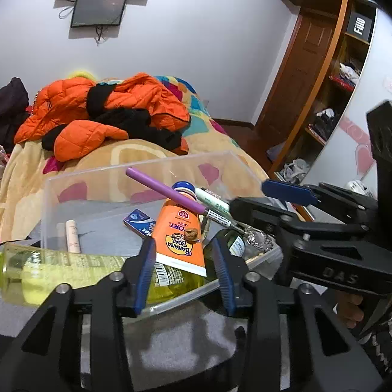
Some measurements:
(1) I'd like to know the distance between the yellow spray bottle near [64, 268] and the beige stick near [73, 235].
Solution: 11.3 cm.
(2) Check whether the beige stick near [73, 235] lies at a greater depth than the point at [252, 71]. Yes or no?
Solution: No.
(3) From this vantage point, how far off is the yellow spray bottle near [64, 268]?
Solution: 8.6 cm.
